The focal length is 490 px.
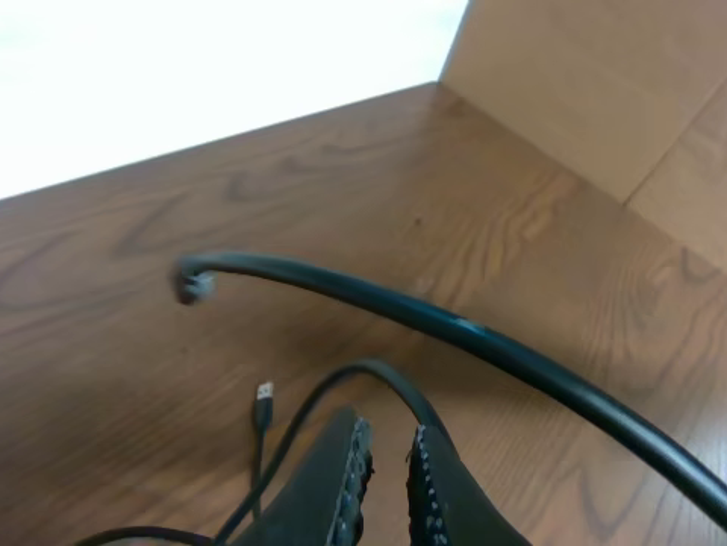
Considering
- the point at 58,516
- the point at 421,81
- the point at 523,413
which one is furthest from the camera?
the point at 421,81

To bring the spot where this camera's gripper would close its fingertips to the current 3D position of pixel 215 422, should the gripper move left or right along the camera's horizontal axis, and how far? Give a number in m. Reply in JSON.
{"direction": "left", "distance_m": 0.112}

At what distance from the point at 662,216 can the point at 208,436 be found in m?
0.777

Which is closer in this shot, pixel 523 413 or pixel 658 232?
pixel 523 413

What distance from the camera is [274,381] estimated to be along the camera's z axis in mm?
400

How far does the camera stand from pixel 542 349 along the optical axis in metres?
0.515

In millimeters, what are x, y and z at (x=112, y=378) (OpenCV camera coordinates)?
(-181, 76, 365)

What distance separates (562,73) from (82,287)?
2.494 ft

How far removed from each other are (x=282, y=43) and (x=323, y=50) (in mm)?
78

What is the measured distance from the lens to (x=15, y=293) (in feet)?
1.278

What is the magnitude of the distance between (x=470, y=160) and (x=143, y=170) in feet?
1.528

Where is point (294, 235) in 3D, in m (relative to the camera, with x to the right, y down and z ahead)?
(-0.072, -0.039, 0.526)

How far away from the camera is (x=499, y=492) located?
387mm

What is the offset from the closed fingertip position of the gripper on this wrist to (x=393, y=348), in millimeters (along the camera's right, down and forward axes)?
(23, 36, 363)

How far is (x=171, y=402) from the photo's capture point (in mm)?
365

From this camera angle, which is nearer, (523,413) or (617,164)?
(523,413)

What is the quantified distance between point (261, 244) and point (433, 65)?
0.574 metres

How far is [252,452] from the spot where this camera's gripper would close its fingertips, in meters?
0.290

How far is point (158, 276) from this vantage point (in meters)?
0.439

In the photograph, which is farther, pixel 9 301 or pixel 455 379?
pixel 455 379

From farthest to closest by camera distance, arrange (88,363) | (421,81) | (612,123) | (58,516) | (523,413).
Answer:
1. (421,81)
2. (612,123)
3. (523,413)
4. (88,363)
5. (58,516)

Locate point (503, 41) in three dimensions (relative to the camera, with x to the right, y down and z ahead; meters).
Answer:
(0.242, -0.400, 0.834)

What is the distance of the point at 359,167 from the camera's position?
65.4 centimetres

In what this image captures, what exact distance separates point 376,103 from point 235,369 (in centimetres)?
54.4

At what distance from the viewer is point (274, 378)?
0.402 m

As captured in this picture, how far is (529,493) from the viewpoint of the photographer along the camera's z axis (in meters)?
0.394

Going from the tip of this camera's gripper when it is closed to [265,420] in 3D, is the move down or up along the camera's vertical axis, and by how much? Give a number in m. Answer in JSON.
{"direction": "down", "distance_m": 0.077}
